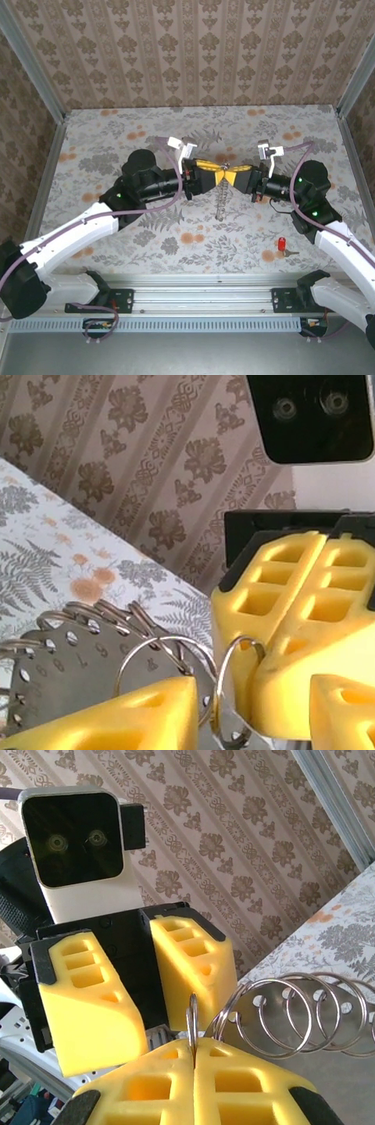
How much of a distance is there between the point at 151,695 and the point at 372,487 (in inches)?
4.82

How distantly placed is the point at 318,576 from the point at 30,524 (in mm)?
579

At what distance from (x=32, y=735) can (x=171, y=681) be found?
0.026 metres

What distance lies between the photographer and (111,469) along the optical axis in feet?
2.446

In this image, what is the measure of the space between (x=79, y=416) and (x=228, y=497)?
26.7 centimetres

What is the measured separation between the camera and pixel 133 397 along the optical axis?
0.682 m

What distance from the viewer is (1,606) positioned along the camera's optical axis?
0.525 m

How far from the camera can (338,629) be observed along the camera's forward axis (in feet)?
0.347

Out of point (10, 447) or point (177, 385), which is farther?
point (10, 447)

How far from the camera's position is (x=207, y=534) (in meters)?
0.729

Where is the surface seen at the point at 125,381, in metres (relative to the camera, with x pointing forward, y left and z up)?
(0.676, 0.091, 0.268)

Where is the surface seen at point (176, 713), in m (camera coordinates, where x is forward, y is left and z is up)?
(0.077, 0.002, -0.024)

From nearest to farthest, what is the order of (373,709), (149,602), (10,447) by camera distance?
1. (373,709)
2. (149,602)
3. (10,447)

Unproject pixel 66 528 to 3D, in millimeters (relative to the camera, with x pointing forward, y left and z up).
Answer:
(674, 169, 49)

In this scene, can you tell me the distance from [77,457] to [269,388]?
65.7 centimetres

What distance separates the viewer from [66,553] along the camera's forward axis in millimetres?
635

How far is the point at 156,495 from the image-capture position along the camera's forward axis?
2.410ft

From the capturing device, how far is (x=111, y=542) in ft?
2.285

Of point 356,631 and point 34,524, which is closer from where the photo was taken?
point 356,631

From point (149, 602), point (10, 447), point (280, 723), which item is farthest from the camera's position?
point (10, 447)

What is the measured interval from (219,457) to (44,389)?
301mm

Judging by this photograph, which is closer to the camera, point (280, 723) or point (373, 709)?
point (373, 709)

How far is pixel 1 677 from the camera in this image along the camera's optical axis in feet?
1.519
